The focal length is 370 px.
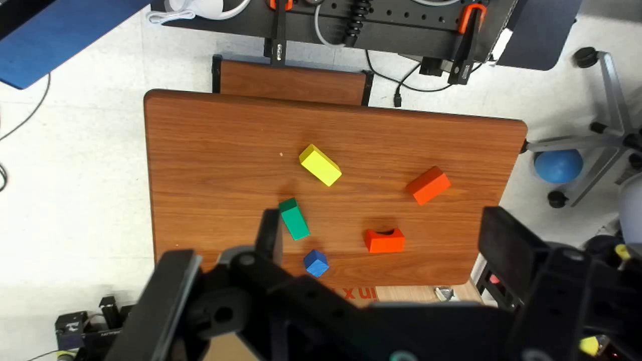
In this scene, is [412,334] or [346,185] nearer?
[412,334]

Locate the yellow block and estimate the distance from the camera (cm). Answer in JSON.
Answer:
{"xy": [322, 167], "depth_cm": 56.0}

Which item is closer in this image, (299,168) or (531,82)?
(299,168)

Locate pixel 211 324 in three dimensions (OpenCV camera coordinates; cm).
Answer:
(-3.4, 4.4, 11.3)

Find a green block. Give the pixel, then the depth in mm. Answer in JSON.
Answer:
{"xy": [295, 220], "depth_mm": 568}

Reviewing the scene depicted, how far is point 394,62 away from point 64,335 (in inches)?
64.88

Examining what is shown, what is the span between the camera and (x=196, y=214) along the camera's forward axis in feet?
1.919

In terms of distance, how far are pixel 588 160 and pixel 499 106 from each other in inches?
24.95

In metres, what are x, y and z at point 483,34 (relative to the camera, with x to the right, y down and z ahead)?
(0.243, -0.223, 0.555)

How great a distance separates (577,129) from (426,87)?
2.542ft

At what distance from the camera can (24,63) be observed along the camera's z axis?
232 mm

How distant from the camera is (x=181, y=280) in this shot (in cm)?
10.1

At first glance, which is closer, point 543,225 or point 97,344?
point 97,344

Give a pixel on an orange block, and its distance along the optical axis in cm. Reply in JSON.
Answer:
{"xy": [429, 185], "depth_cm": 61.3}

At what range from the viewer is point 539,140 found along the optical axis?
162.1 centimetres

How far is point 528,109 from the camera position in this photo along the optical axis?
1.536 metres

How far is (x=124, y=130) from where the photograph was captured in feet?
4.011

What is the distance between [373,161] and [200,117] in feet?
0.884

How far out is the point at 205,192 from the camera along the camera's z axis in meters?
0.569

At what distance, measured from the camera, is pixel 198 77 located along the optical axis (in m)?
1.199
